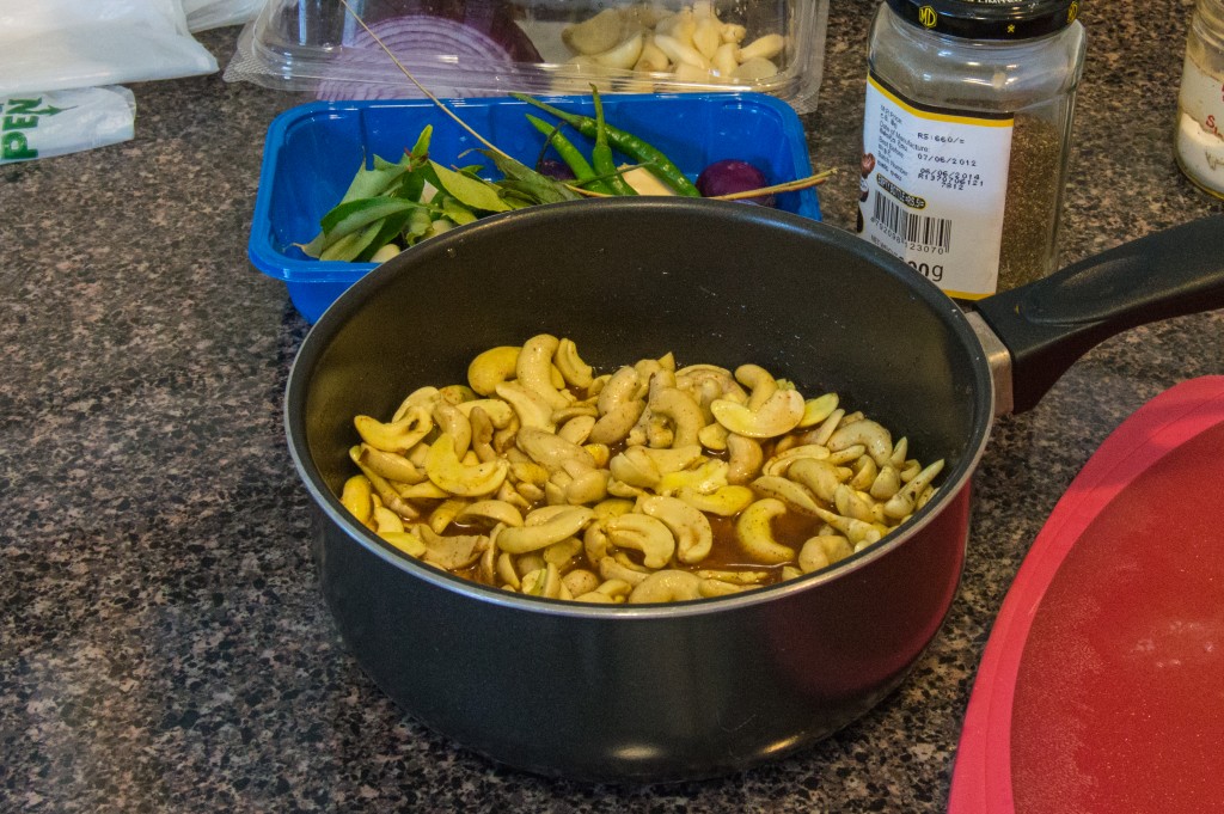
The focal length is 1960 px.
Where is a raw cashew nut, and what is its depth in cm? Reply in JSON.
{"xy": [544, 531], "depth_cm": 49.1}
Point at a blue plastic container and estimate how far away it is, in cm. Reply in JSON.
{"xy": [395, 128], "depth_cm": 66.4}
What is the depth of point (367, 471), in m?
0.52
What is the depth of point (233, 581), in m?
0.53
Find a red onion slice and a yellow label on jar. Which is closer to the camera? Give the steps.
Red onion slice: at (426, 57), depth ≈ 71.4 cm
Yellow label on jar: at (935, 190), depth ≈ 57.1 cm
Comparison: 57.1 < 71.4
Answer: yellow label on jar
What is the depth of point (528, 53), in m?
0.71
